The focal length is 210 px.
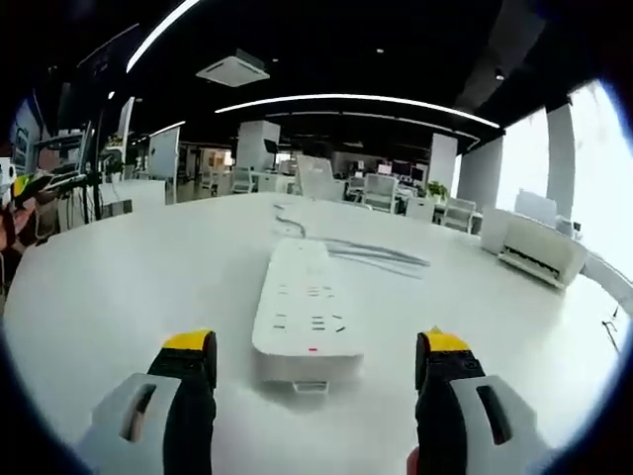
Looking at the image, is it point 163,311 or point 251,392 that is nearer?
point 251,392

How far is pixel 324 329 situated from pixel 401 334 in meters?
0.101

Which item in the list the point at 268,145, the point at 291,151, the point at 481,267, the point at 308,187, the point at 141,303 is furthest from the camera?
the point at 291,151

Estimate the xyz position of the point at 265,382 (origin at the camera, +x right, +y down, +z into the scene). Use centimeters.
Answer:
(-3.4, 9.6, 11.5)

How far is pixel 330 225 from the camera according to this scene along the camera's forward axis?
0.531m

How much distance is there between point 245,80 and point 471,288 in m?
3.930

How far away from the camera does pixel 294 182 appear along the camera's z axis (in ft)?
12.667

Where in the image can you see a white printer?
(539, 249)

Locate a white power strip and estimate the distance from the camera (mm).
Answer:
(301, 322), 124 mm

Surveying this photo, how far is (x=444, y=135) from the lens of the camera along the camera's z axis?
13.491ft

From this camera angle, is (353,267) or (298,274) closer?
(298,274)

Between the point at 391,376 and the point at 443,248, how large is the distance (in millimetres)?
437

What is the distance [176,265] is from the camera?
239 millimetres

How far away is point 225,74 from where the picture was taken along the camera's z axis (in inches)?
90.05

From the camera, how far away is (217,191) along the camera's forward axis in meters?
4.055

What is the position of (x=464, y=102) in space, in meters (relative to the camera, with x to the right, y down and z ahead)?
(2.685, -2.506, 2.401)

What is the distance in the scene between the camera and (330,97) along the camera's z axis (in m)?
3.522

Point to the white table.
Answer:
(129, 297)

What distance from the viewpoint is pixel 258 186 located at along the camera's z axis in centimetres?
359.5

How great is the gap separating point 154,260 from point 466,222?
3.189 m
